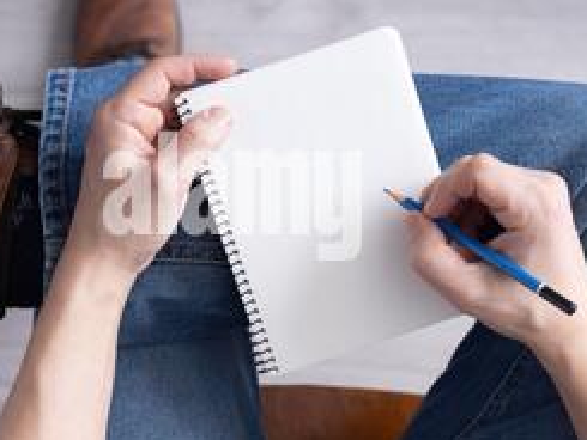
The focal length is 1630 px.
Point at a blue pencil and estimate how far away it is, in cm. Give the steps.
Position in the image: (489, 257)
Edge pixels: (384, 187), (576, 309)
Size in the image = √((576 − 384)² + (309 − 187)²) = 227 px
Physical size ≈ 13.4 cm
Distance = focal length × physical size ÷ size in the image = 1630 × 13.4 ÷ 227 = 96.2 cm
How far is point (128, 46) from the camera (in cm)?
141.9
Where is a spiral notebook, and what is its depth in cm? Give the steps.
Position in the image: (322, 199)
Edge pixels: (319, 49), (324, 359)
Size in the image = √((324 − 319)² + (359 − 49)²) = 310 px
Physical size ≈ 19.7 cm
Distance = focal length × physical size ÷ size in the image = 1630 × 19.7 ÷ 310 = 103.6 cm
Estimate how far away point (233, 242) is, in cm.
102.6
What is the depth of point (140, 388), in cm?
106.3
